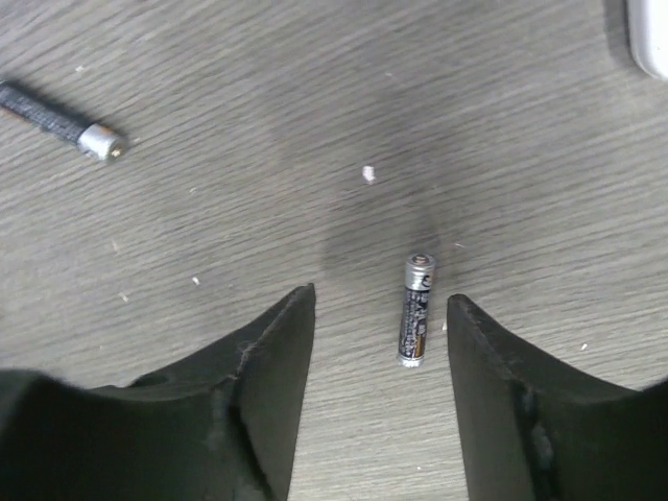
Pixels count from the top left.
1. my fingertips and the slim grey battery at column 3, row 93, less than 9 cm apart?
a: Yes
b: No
b: No
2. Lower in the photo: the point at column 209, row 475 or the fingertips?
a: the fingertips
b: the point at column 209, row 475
b: the point at column 209, row 475
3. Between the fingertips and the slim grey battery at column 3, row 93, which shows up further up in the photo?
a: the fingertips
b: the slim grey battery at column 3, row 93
b: the slim grey battery at column 3, row 93
